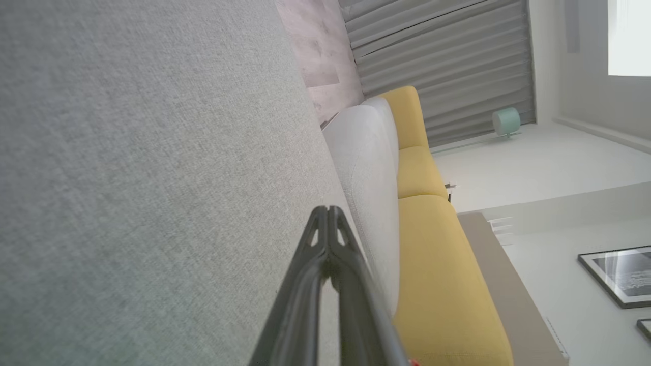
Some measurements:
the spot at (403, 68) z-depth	325 centimeters
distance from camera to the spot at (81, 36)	10 centimeters
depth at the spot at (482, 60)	301 centimeters
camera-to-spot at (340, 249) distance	8 centimeters
